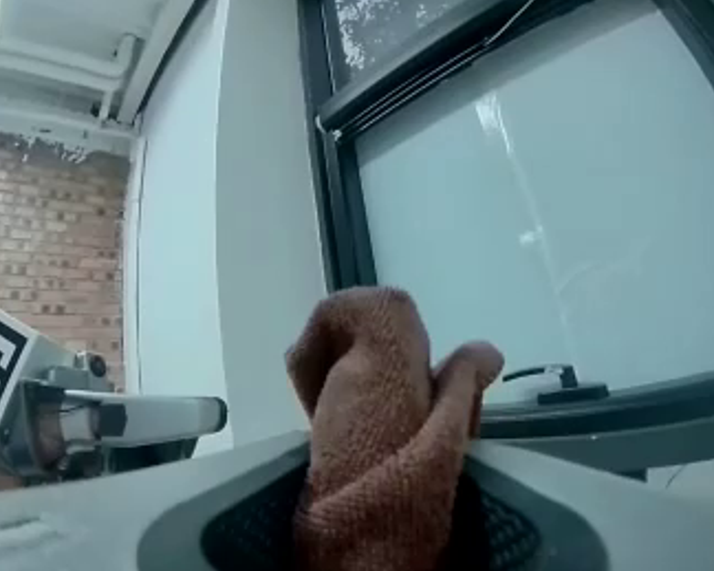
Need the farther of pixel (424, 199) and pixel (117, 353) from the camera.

pixel (117, 353)

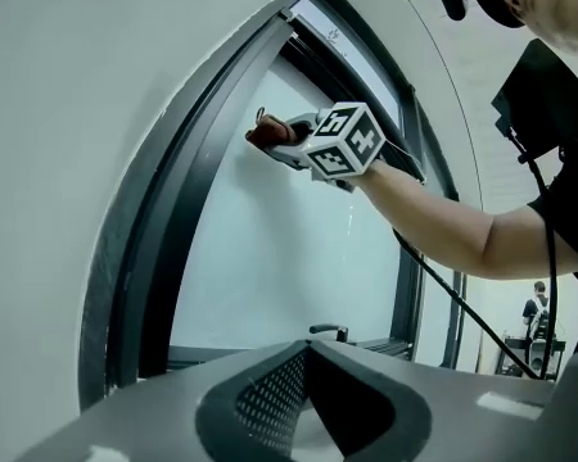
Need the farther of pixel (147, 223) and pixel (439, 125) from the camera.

pixel (439, 125)

